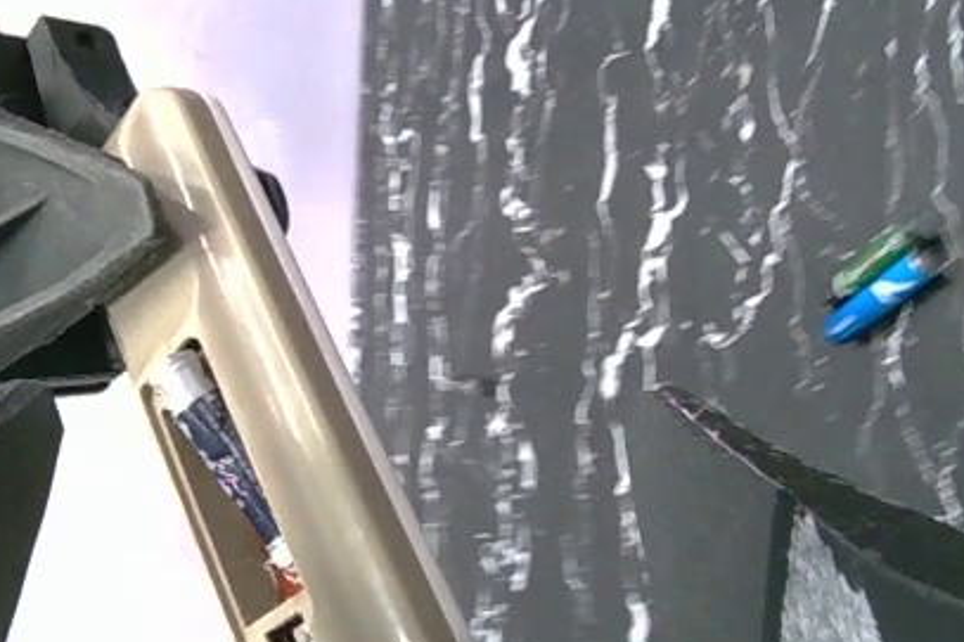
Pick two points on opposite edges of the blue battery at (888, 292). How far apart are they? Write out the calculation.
Real size ≈ 4.5 cm
Edges: (827, 340), (941, 251)
Size in the image = sqrt((941 - 827)^2 + (340 - 251)^2) = 145 px
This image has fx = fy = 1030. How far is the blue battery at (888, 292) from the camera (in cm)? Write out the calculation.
Distance = focal length * real size / size in the image = 1030 * 4.5 / 145 = 32.0 cm
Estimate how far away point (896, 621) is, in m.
0.073
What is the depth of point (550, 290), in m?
0.520
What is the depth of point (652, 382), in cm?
43.7
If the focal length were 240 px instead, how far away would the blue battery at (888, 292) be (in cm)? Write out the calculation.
Distance = focal length * real size / size in the image = 240 * 4.5 / 145 = 7.4 cm
